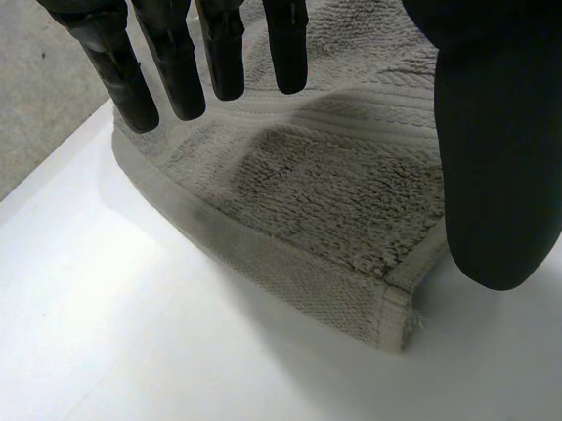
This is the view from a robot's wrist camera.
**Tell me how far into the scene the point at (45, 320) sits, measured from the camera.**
about 0.235 m

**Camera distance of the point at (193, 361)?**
about 0.156 m

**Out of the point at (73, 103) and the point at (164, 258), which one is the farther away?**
the point at (73, 103)

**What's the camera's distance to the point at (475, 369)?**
about 0.114 m

